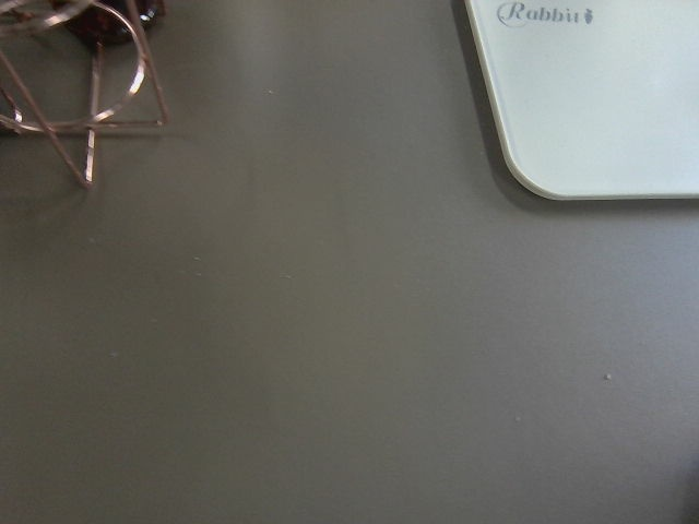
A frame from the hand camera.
camera to the spot at column 653, row 392 distance pls
Answer in a sentence.
The spot at column 653, row 392 lies at roughly 30.3 cm from the camera.
Depth to the spot at column 442, row 78, please. Answer in a sentence.
In this image, the depth of the spot at column 442, row 78 is roughly 36.6 cm.
I'm checking: the spot at column 93, row 28 further than 40 cm from the camera?
No.
depth of the spot at column 189, row 36 relative to the spot at column 229, row 326, how much more
Answer in a sentence.
The depth gap between the spot at column 229, row 326 and the farther spot at column 189, row 36 is 6.7 cm.
distance from camera to the spot at column 237, row 492? Answer in a sentence.
The distance between the lens and the spot at column 237, row 492 is 24.7 cm.
Now find how far the spot at column 442, row 78 is from the spot at column 99, row 452. Answer in a sentence.
distance from the spot at column 99, row 452 to the spot at column 442, row 78 is roughly 31.7 cm
